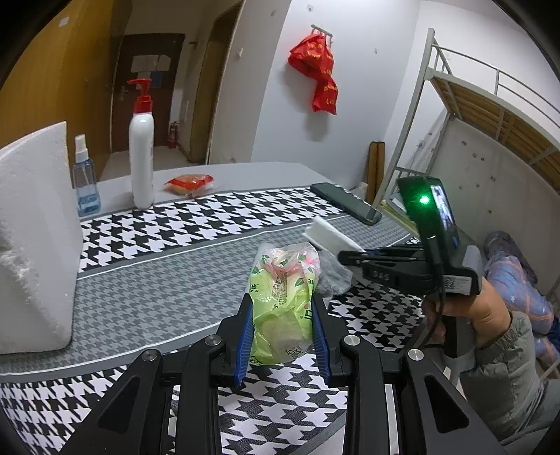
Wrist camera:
(1) Along the viewing direction, how far away is the surface at [174, 242]? Give it in centimeters. Reply in plain English.
Solution: Somewhere near 25 cm.
(2) How far back from the lens is the surface at [284, 133]? Give it in centimeters. Reply in plain English.
Solution: Around 136 cm.
(3) What distance separates the surface at [365, 96] from the camera? Give it in centimeters. Reply in plain English.
Solution: Looks like 151 cm.
(4) Which has more distance from the camera: the surface at [232, 383] or the surface at [348, 209]? Reply in plain English.
Solution: The surface at [348, 209].
(5) Along the viewing direction, how far away is the surface at [121, 348]? Give it in centimeters. Reply in plain English.
Solution: Somewhere near 13 cm.
